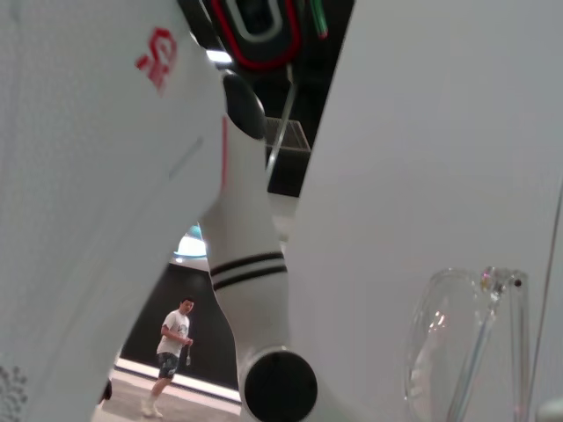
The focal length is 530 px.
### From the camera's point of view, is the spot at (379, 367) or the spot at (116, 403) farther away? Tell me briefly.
The more distant is the spot at (116, 403).

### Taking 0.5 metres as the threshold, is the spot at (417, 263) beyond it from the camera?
Yep.

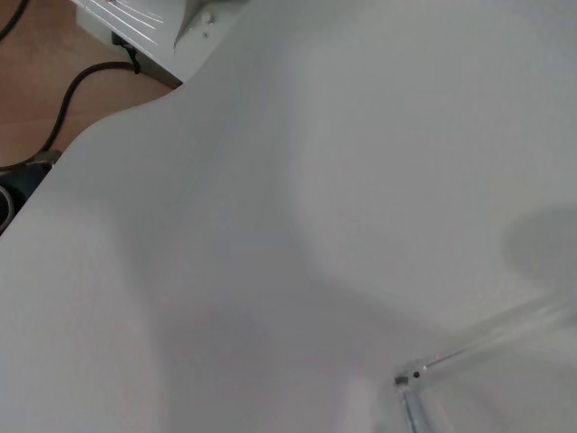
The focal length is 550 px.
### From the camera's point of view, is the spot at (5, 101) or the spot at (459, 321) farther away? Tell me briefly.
The more distant is the spot at (5, 101).

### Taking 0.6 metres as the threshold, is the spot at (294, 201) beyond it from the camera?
Nope.

